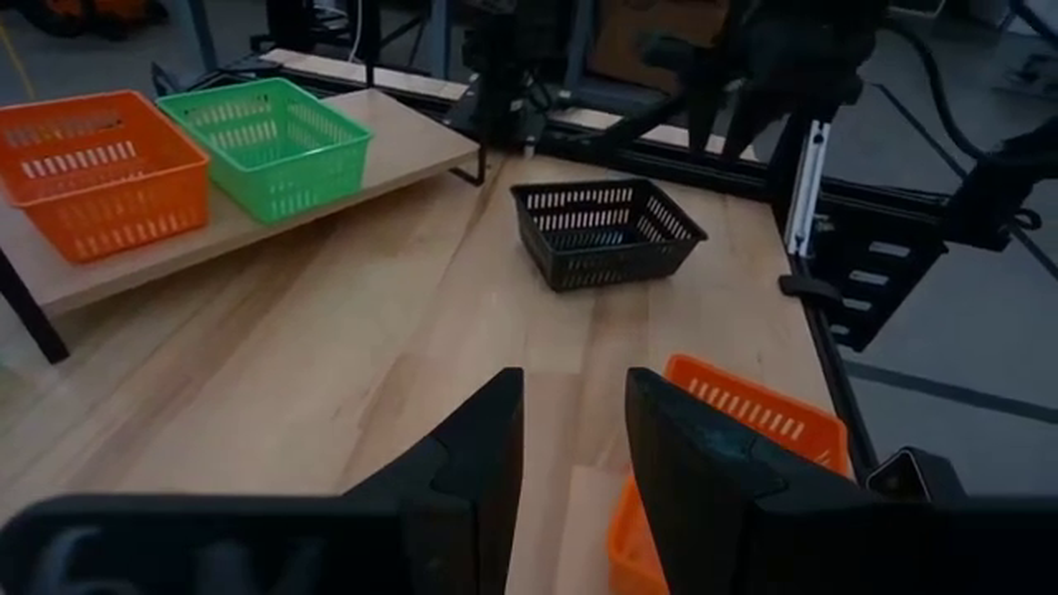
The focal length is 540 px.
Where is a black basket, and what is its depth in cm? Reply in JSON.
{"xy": [607, 232], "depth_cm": 56.7}
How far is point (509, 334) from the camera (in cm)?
43.4
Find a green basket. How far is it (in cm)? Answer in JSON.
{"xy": [306, 164], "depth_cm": 41.5}
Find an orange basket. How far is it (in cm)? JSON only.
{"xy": [787, 420], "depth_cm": 34.5}
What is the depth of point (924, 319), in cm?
201.6
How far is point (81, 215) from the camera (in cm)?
33.9
